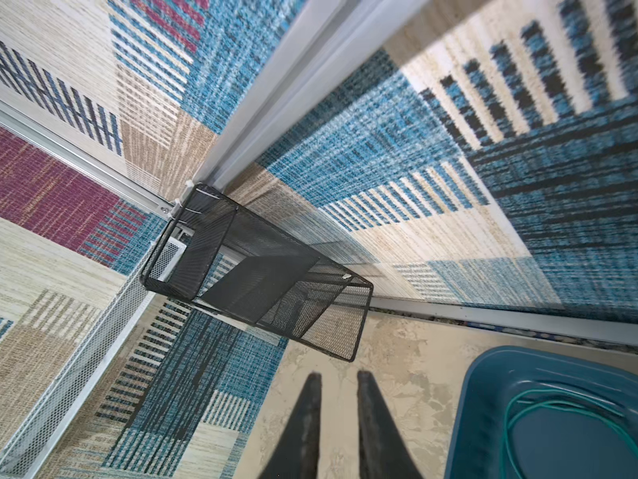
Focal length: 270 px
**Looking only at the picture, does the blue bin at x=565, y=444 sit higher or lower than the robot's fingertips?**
lower

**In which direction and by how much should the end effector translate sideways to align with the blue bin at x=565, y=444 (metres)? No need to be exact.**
right: 0.22 metres

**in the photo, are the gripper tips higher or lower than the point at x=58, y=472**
higher

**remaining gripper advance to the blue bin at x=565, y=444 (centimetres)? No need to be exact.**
8 centimetres

